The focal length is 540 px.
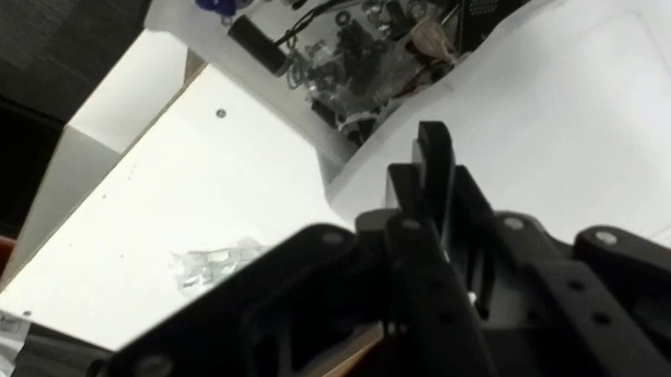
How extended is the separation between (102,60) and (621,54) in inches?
47.06

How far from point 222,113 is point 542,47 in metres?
0.261

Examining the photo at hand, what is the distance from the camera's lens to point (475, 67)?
0.767ft

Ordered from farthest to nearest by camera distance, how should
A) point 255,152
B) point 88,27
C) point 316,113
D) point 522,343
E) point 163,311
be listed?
point 88,27 → point 163,311 → point 255,152 → point 316,113 → point 522,343

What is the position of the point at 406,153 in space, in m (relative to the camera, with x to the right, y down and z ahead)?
(0.033, -0.017, 0.254)

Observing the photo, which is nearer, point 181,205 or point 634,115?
point 634,115

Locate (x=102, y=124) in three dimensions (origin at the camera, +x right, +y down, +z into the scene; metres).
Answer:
(-0.323, -0.089, 0.748)

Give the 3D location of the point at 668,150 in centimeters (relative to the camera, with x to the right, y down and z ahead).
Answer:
(16.5, -1.9, 27.2)

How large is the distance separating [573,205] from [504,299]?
0.642ft

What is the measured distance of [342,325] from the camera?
124mm

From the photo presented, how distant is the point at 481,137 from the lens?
10.05 inches

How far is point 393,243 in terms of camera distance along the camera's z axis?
0.119 m

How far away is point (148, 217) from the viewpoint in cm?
47.5

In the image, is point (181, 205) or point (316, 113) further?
point (181, 205)

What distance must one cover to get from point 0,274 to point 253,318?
106.4 cm

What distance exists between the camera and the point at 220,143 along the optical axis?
17.28 inches

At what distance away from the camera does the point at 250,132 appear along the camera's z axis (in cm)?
43.7

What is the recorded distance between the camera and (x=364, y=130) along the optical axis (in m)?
0.292

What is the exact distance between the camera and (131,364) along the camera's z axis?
0.083 meters

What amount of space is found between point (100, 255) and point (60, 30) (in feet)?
2.815

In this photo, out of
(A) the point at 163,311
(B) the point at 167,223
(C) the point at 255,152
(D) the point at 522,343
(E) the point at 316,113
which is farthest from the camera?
(A) the point at 163,311

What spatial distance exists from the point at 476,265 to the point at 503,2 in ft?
0.541
